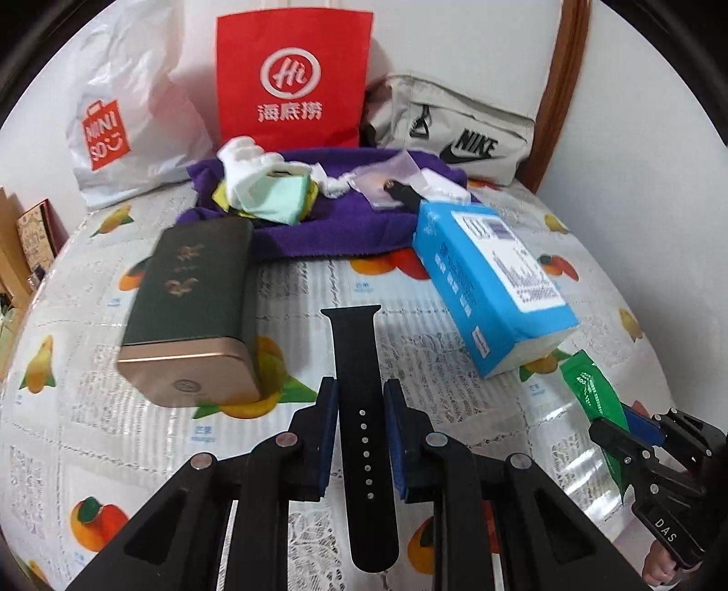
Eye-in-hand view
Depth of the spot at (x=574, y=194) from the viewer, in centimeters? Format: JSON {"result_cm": 48.7}
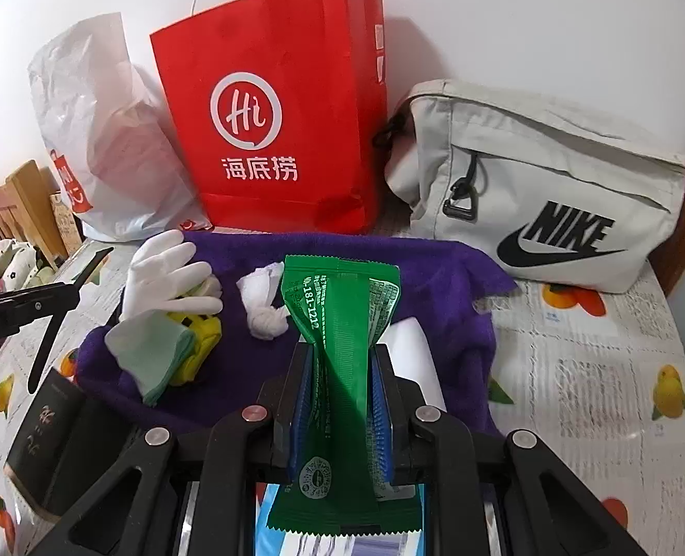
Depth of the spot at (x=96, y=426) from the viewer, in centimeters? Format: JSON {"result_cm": 17.0}
